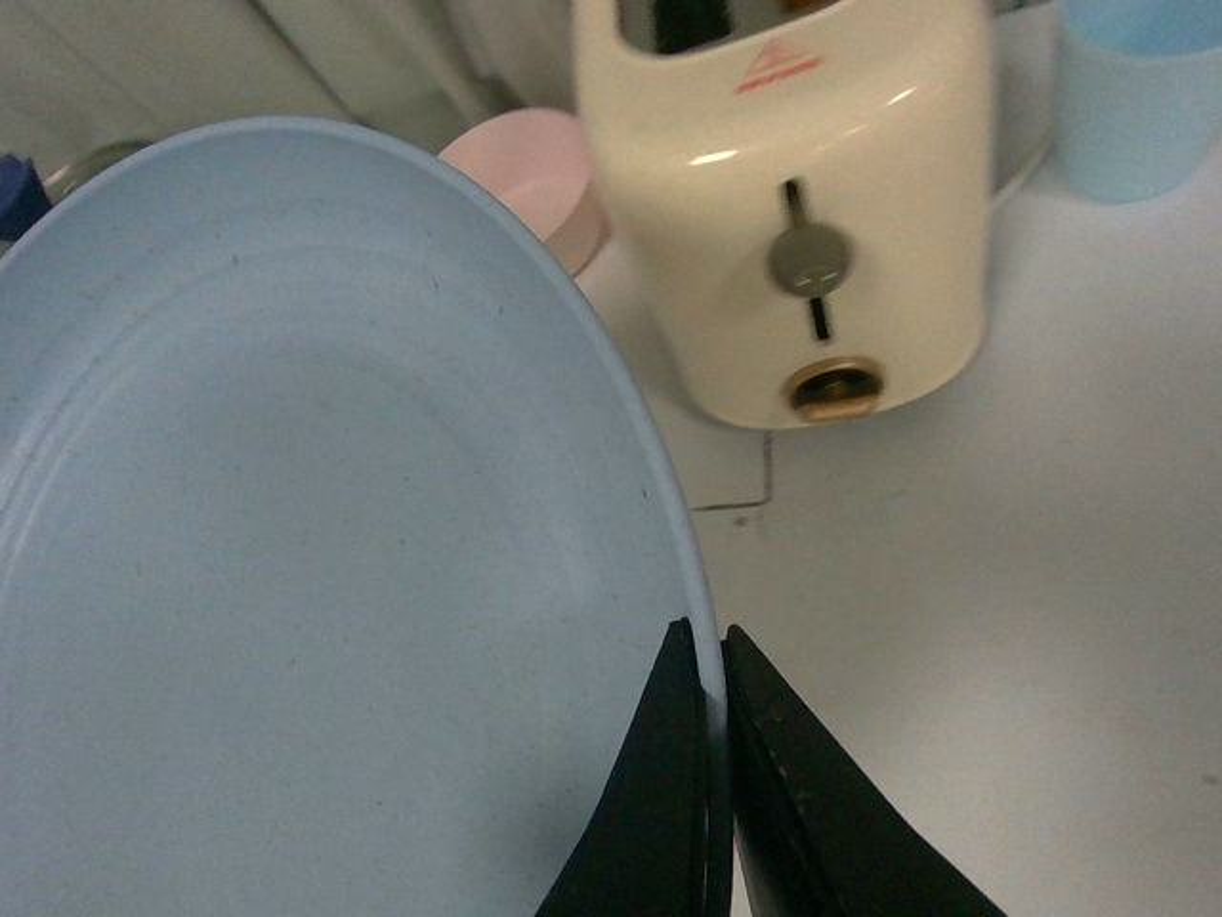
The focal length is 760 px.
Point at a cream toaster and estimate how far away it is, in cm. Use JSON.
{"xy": [812, 213], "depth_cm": 22.1}
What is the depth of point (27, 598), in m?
0.173
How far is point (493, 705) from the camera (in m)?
0.122
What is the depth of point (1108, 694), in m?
0.256
